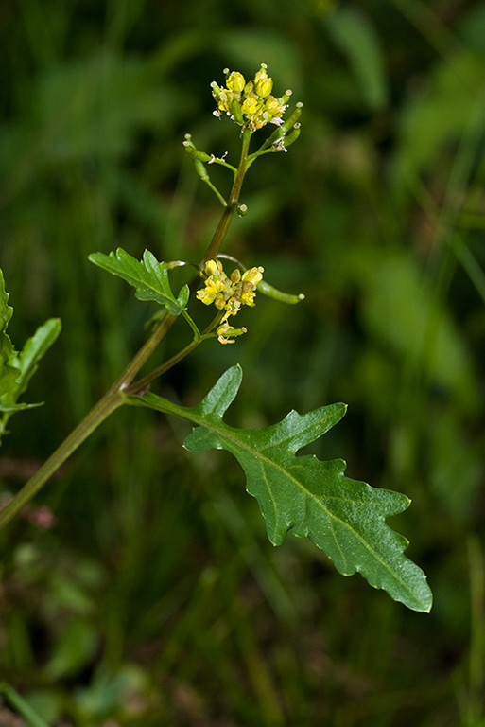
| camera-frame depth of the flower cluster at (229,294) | 13.9 centimetres |
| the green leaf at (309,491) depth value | 14.2 centimetres |
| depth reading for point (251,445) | 14.6 centimetres |
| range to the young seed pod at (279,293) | 14.4 centimetres |
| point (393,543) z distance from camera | 13.7 centimetres |
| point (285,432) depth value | 14.7 centimetres |
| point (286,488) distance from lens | 14.3 centimetres |
